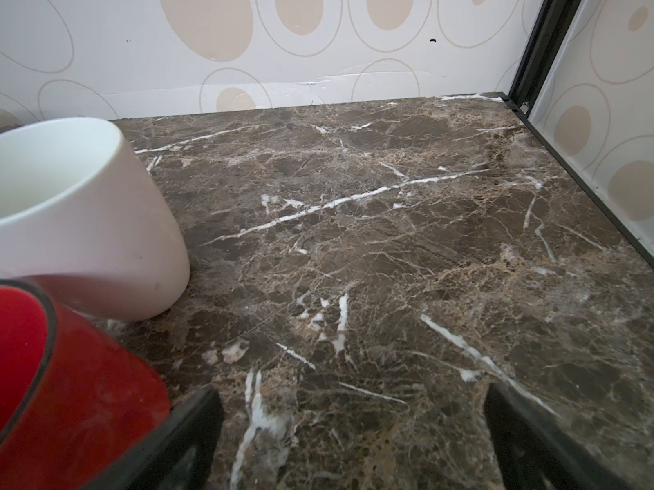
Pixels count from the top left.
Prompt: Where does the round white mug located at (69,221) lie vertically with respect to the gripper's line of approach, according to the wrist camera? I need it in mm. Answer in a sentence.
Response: In the gripper frame, the round white mug located at (69,221)'s up/down displacement from the approach line is 43 mm up.

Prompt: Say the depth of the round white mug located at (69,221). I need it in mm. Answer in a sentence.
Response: From the lens, the round white mug located at (69,221) is about 117 mm away.

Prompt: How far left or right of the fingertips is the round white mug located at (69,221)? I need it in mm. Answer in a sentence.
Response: Compared with the fingertips, the round white mug located at (69,221) sits off to the side by 123 mm to the left.

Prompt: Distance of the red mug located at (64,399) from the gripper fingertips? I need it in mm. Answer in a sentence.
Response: The distance separating the red mug located at (64,399) from the fingertips is 99 mm.

